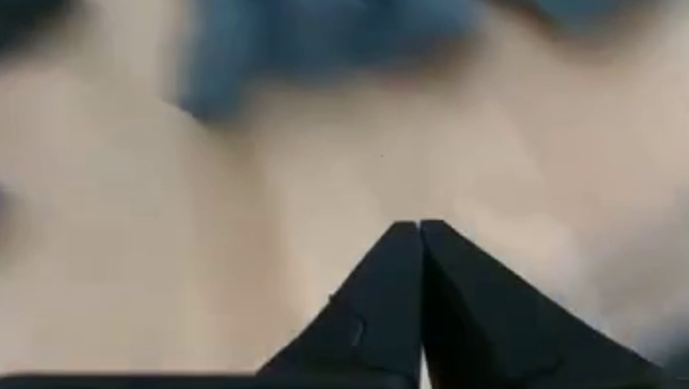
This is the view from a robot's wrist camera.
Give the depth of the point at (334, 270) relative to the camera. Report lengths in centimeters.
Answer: 33.6cm
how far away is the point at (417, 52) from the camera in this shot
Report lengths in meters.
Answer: 0.390m
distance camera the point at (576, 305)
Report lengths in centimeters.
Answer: 30.8cm
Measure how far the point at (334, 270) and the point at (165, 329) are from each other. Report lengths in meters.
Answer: 0.093m
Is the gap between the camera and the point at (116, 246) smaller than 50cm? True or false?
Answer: true
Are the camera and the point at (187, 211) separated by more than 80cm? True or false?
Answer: false
